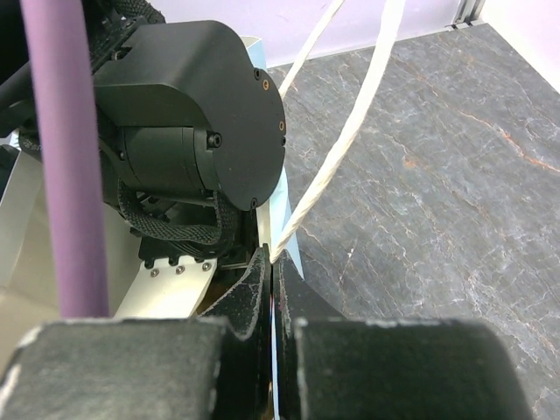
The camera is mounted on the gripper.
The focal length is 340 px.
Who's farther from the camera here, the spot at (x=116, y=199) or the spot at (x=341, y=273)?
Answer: spot at (x=341, y=273)
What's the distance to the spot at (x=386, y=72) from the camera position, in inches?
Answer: 22.4
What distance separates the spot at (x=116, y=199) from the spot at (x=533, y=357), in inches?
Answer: 15.8
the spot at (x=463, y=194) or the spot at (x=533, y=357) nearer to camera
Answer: spot at (x=533, y=357)
